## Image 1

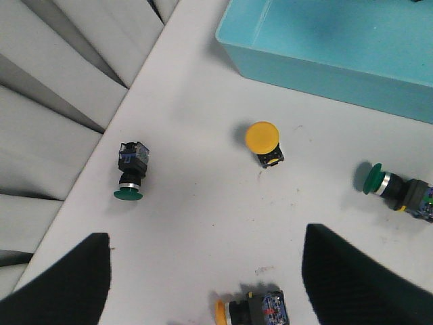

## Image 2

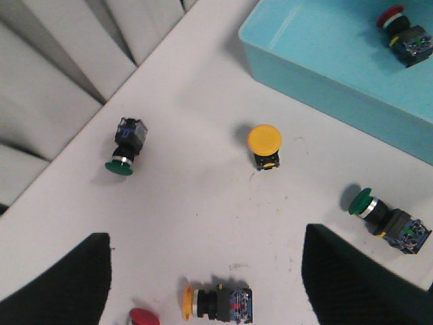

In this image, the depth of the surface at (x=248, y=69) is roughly 49.2 cm.
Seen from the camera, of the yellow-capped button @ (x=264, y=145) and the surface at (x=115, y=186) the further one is the surface at (x=115, y=186).
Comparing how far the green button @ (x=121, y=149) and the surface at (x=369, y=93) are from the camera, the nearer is the surface at (x=369, y=93).
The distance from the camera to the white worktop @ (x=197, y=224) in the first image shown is 43.2 cm.
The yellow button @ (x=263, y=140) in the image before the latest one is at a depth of 37.0 cm.
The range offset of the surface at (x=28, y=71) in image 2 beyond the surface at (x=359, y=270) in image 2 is 27.8 cm.
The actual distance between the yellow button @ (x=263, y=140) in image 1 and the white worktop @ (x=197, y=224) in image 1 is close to 14.7 cm.
